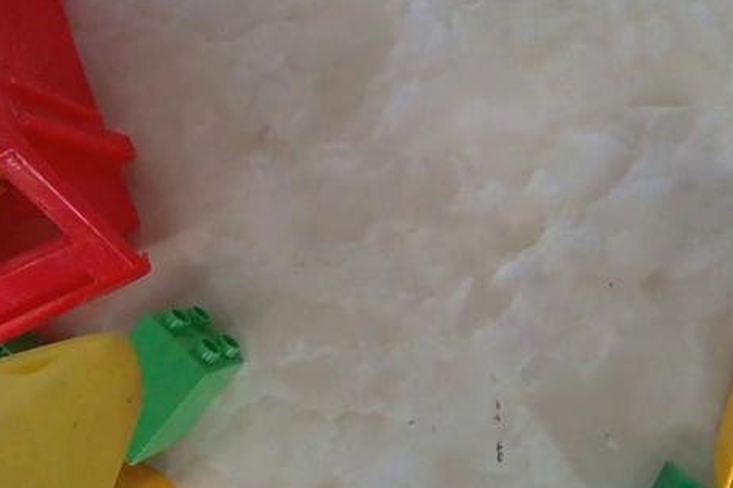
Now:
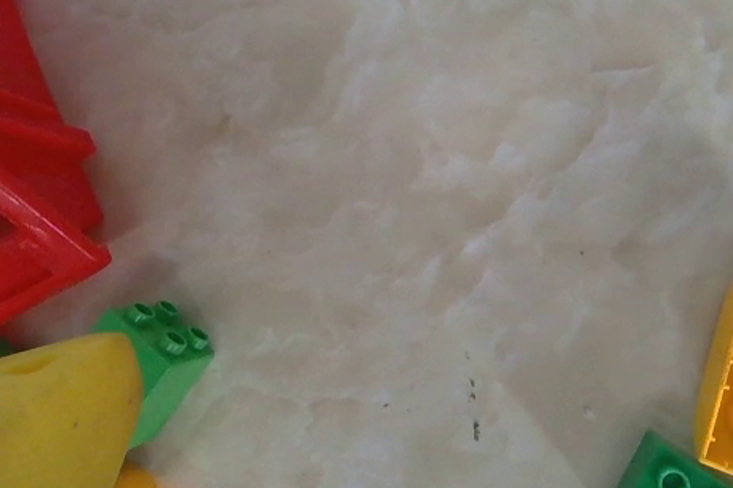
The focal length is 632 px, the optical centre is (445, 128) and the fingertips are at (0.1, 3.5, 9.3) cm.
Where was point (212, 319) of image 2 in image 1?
[243, 328]
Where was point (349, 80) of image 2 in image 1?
[390, 99]
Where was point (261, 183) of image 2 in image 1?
[298, 195]
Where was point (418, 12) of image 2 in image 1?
[461, 35]
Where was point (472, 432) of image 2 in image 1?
[496, 454]
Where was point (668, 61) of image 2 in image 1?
[704, 101]
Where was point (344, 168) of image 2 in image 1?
[381, 186]
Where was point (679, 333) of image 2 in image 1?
[703, 369]
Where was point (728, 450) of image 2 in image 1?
out of view
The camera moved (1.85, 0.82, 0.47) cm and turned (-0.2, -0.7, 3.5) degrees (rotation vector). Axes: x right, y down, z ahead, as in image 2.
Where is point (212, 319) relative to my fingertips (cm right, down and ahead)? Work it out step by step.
Same point in image 1: (243, 328)
Lens distortion: small
Without the rotation = (243, 328) rotated by (0.2, 0.7, -3.5) degrees = (264, 337)
Parallax in x = 264 - 212 = 52 px
Pixels from centre = 264 - 445 = -181 px
Depth = (focal length · move right - pixels from centre · move ahead) / parallax = (632 · 1.85 - (-181) · 0.47) / 52 = (1169.2 - (-85.07)) / 52 = 1254.27 / 52 = 24.1 cm
Right of the camera = (x - centre x) · depth / focal length = (212 - 445) · 24.1 / 632 = -8.9 cm
Down from the camera = (y - centre y) · depth / focal length = (319 - 128) · 24.1 / 632 = 7.3 cm
From the fingertips = (right, down, depth) - fingertips = (-8.9, 7.3, 24.1) - (0.1, 3.5, 9.3) = (-9.0, 3.8, 14.8) cm
Would the fingertips close on that exact spot? no
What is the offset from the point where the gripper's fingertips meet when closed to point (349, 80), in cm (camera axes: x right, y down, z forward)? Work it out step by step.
Same point in image 1: (390, 99)
Lens distortion: small
Without the rotation = (390, 99) rotated by (0.2, 0.7, -3.5) degrees = (396, 100)
Parallax in x = 396 - 349 = 47 px
Pixels from centre = 396 - 445 = -49 px
Depth = (focal length · move right - pixels from centre · move ahead) / parallax = (632 · 1.85 - (-49) · 0.47) / 47 = (1169.2 - (-23.03)) / 47 = 1192.23 / 47 = 25.4 cm
Right of the camera = (x - centre x) · depth / focal length = (349 - 445) · 25.4 / 632 = -3.9 cm
Down from the camera = (y - centre y) · depth / focal length = (80 - 128) · 25.4 / 632 = -1.9 cm
From the fingertips = (right, down, depth) - fingertips = (-3.9, -1.9, 25.4) - (0.1, 3.5, 9.3) = (-4.0, -5.4, 16.1) cm
Would the fingertips close on that exact spot? no
